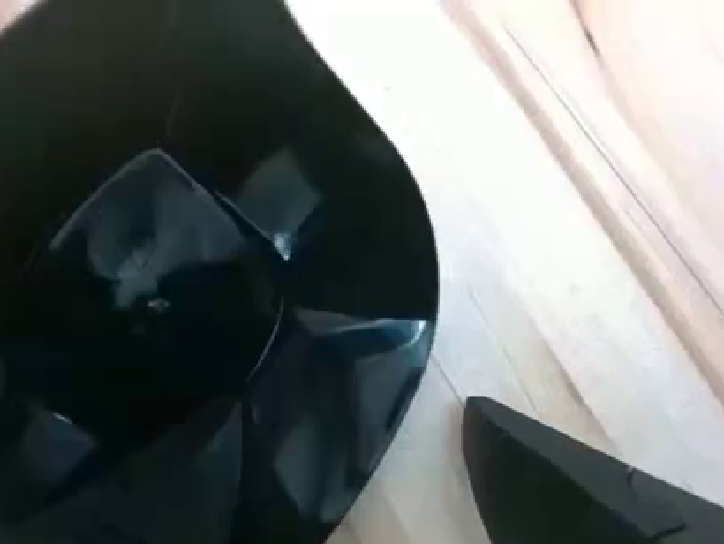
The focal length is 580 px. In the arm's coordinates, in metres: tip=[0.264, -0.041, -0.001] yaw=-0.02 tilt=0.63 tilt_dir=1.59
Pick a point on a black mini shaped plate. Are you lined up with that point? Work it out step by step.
Black mini shaped plate: pixel (170, 453)
Spot straight below the gripper: (352, 422)
Gap right in the image: about -0.027 m
Gap up in the image: about -0.008 m
Image right, in the arm's axes = (cos(yaw), sin(yaw)) = (cos(-0.02), sin(-0.02)) = (1.000, -0.020)
Image up, in the arm's axes = (-sin(yaw), cos(yaw)) = (0.020, 1.000)
Move = gap right * image right + gap up * image up = -0.027 * (1.000, -0.020) + (-0.008) * (0.020, 1.000) = (-0.027, -0.007) m
New position = tip + move = (0.264, -0.041) + (-0.027, -0.007) = (0.237, -0.048) m
Length of the move = sqrt((-0.027)^2 + (-0.007)^2) = 0.028 m
Lined up (within 0.02 m)? 0.028 >= 0.02, so no
